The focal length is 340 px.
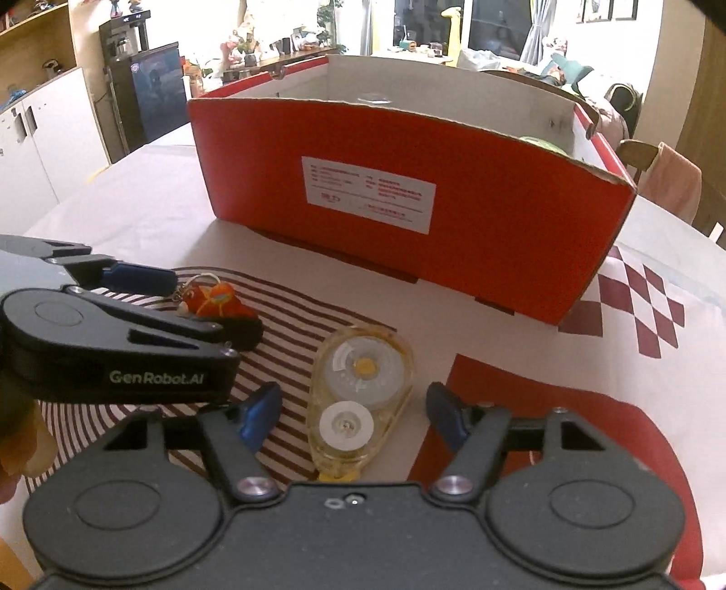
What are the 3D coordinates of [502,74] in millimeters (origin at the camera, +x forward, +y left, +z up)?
(843, -487, 787)

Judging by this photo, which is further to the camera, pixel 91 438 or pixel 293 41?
pixel 293 41

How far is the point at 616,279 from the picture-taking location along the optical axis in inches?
8.15

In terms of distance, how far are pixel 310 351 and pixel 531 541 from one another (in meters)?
0.15

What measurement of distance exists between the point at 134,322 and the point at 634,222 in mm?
468

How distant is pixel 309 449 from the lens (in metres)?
0.14

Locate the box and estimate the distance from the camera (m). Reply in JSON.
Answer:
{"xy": [409, 200], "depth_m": 0.174}

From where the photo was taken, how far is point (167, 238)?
251mm

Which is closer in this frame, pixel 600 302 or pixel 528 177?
pixel 528 177

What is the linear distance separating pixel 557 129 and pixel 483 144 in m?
0.22

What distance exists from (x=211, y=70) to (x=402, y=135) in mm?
3012

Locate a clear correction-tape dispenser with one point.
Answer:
(359, 400)

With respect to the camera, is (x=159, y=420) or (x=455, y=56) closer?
(x=159, y=420)

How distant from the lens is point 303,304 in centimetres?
20.3

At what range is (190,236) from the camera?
9.84 inches

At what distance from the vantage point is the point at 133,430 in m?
0.07

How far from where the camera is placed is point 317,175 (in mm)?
187

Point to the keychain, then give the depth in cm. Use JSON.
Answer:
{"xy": [213, 302], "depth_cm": 18.5}

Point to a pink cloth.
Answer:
(672,182)

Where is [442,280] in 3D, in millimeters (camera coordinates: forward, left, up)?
(210, -54, 20)

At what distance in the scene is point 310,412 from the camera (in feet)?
0.49
